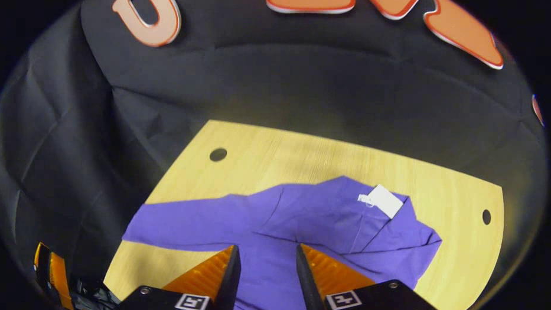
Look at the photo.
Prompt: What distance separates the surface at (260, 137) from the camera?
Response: Depth: 0.550 m.

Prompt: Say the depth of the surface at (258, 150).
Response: I'd say 0.517 m.

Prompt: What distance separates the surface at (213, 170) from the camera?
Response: 0.490 m from the camera.

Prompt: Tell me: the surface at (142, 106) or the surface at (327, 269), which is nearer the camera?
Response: The surface at (327, 269) is the nearer one.

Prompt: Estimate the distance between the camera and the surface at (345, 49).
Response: 0.228 m.

